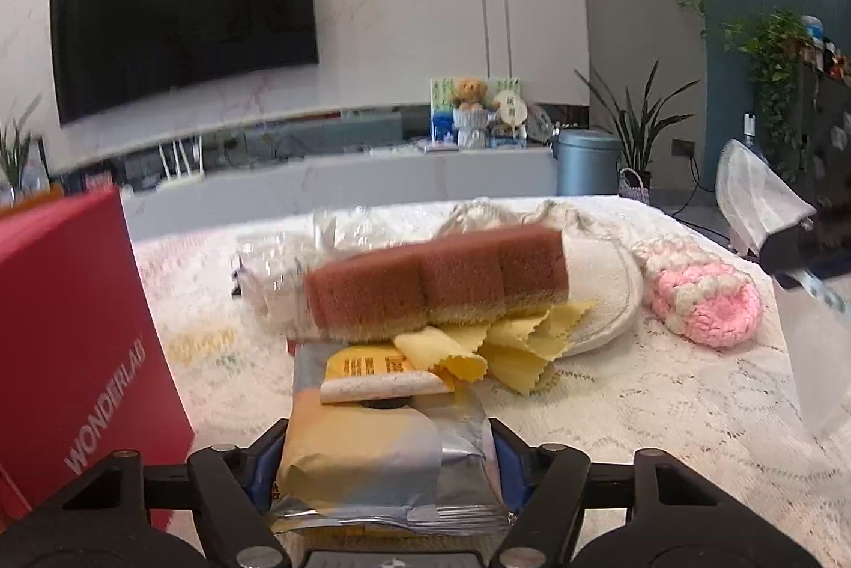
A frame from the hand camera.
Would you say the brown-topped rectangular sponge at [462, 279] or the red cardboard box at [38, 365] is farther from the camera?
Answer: the brown-topped rectangular sponge
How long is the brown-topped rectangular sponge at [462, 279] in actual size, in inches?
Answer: 4.3 inches
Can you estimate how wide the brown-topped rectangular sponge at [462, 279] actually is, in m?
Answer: 0.034 metres
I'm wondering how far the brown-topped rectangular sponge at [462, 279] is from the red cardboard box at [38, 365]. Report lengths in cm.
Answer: 14.8 centimetres
